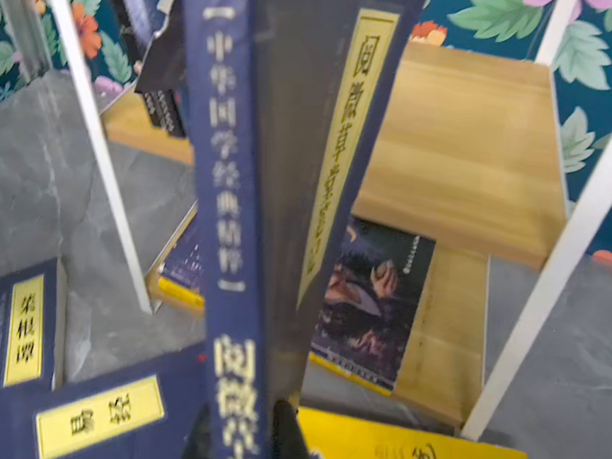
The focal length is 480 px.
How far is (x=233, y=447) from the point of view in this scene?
72 millimetres

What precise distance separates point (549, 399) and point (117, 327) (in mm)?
373

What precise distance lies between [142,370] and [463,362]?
25.7 centimetres

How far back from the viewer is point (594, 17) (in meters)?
0.43

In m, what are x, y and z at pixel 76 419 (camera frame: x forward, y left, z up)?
(0.367, 0.177, -0.134)

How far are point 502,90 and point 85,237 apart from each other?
42.4cm

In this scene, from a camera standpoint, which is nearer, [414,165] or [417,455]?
[414,165]

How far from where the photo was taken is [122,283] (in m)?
0.48

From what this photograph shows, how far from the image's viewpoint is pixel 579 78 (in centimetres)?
47.1

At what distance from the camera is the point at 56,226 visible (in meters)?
0.51

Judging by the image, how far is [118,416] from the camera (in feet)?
1.24

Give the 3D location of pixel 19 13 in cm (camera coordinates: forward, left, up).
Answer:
(67.6, 46.1, 32.5)

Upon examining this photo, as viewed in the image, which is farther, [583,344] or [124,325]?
[583,344]

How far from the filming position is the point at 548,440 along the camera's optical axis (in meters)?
0.43

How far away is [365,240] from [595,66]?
25.5cm

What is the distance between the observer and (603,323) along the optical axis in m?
0.50

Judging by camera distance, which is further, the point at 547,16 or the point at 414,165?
the point at 547,16

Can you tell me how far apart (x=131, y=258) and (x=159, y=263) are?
0.177 ft

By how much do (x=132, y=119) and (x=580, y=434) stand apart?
411mm

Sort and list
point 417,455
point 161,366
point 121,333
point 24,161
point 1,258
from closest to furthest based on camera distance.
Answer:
1. point 417,455
2. point 161,366
3. point 121,333
4. point 1,258
5. point 24,161

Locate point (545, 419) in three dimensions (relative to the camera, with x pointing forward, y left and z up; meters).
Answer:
(0.438, -0.185, -0.136)

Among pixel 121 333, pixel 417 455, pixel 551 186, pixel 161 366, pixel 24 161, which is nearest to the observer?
pixel 551 186

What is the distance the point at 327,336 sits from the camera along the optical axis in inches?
15.34
